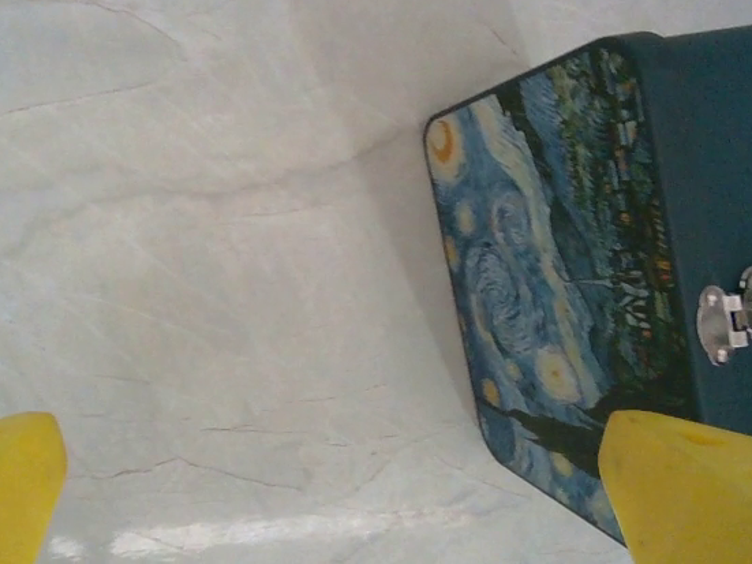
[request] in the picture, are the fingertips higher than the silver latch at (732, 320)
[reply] No.
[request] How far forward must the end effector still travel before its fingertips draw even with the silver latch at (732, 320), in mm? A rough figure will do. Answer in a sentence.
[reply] The remaining forward travel before the fingers are even with the silver latch at (732, 320) is 57 mm.
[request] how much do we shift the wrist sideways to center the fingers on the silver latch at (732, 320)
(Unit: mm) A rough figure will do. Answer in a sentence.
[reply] The sideways correction needed to align the end effector with the silver latch at (732, 320) is 114 mm to the right.
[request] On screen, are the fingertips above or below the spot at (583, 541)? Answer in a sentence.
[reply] The fingertips appear above the spot at (583, 541) in the photo.
